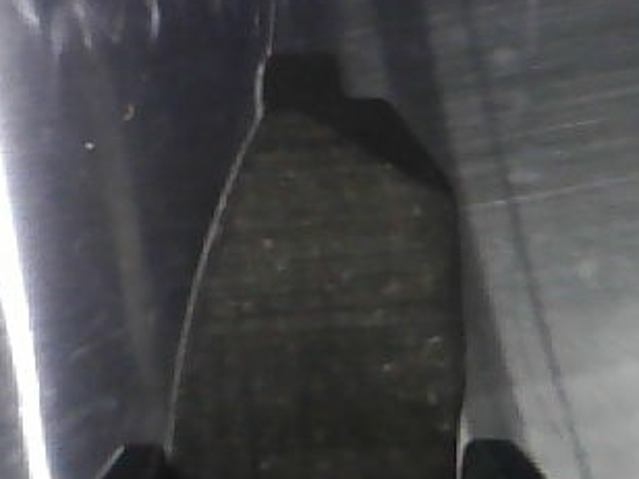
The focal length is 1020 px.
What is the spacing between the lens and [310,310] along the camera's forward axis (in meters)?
0.109

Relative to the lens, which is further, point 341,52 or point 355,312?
point 341,52

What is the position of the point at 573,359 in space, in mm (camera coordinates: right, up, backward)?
(49, -23, -199)

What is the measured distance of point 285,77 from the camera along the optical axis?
0.595 ft

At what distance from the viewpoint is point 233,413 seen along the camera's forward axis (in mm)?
109

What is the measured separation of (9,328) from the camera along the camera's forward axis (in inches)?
7.83

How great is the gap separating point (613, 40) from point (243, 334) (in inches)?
4.98

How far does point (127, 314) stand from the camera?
0.658 feet

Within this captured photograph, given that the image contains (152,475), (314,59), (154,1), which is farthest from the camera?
(154,1)

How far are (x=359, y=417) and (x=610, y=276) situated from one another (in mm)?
107

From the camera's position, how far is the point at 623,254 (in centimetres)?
20.1

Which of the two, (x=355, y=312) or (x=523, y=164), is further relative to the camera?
(x=523, y=164)

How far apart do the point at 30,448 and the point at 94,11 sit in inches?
3.37

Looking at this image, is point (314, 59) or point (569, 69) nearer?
point (314, 59)

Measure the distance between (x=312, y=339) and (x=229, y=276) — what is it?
11mm

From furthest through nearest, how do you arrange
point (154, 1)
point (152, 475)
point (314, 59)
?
point (154, 1) > point (314, 59) > point (152, 475)

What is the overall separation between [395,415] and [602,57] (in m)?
0.120

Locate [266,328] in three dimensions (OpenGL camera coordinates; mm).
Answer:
(-6, -10, -109)

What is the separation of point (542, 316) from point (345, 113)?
0.317ft

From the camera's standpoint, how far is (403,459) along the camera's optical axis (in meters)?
0.109

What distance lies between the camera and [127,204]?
20.2cm

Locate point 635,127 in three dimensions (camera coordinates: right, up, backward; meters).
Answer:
(0.062, 0.022, -0.201)

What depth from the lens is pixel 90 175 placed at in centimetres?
20.2
